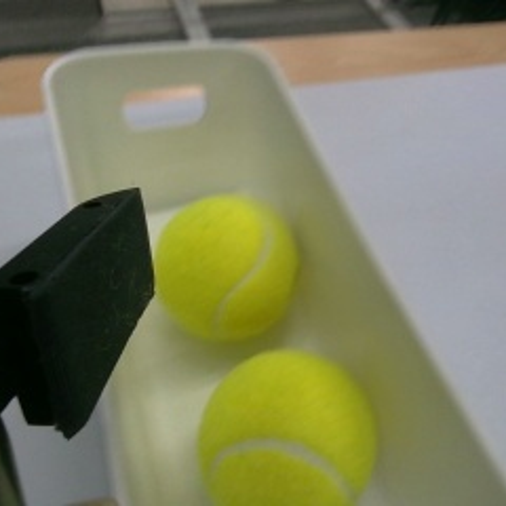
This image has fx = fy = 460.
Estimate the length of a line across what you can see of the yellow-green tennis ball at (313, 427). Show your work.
Physical span ≈ 6.2 cm
Opposite edges: (201, 427), (374, 427)
Apparent span = 374 - 201 = 173 px
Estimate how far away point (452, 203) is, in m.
0.308
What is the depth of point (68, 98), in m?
0.202
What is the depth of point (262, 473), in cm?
14.7
